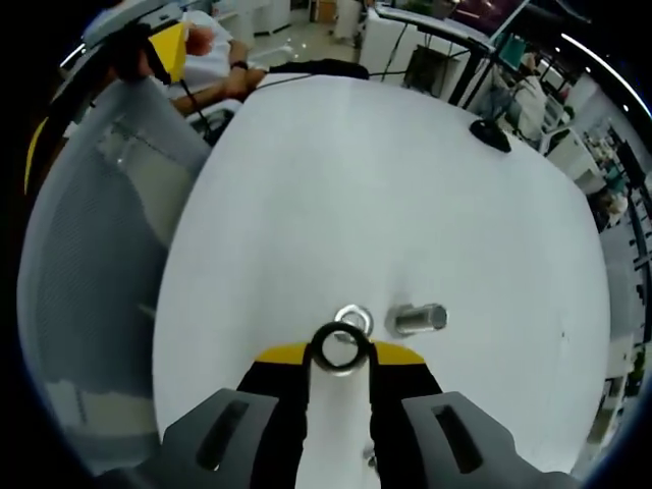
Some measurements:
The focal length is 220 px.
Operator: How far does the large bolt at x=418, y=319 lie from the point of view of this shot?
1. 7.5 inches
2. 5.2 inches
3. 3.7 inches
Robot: 2.
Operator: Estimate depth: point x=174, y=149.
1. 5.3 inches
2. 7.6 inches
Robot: 2.
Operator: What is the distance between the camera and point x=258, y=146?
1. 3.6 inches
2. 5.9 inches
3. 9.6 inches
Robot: 3.
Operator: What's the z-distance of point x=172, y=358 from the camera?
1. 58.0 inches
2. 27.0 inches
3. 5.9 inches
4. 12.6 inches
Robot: 3.
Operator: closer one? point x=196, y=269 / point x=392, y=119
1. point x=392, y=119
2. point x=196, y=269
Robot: 2.
